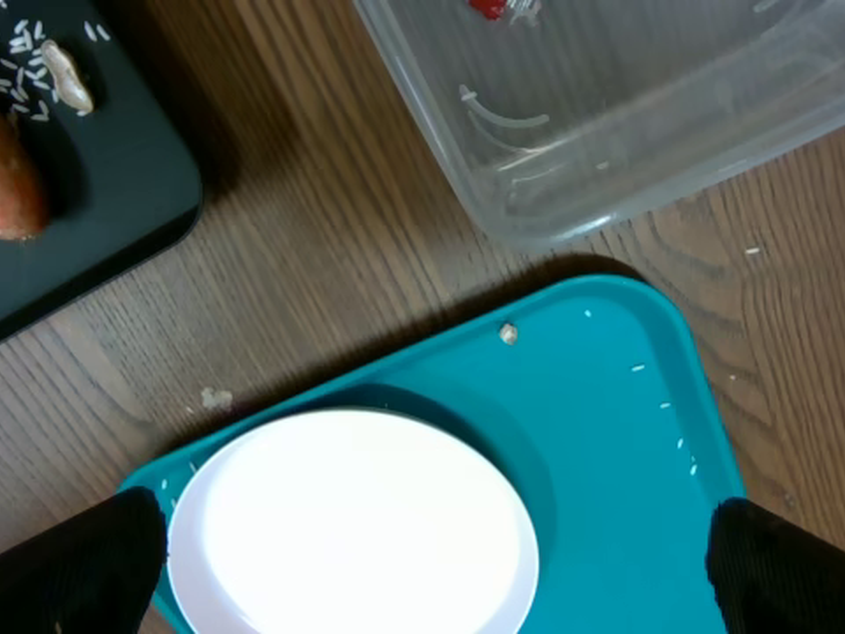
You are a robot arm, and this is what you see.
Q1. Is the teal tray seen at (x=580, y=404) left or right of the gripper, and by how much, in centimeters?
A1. right by 7.0

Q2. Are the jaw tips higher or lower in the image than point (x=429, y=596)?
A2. higher

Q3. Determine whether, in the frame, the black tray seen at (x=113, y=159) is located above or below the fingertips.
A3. above

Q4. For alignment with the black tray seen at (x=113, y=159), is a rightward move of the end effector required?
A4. no

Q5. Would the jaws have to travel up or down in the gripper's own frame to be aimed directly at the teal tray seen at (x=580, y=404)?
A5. down

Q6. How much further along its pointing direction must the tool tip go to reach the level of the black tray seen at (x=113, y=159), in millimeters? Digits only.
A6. 173

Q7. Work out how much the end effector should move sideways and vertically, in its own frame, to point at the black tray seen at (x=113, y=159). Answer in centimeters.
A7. left by 13.7, up by 2.7

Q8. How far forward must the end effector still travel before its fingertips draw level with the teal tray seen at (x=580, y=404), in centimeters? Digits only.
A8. 16.6

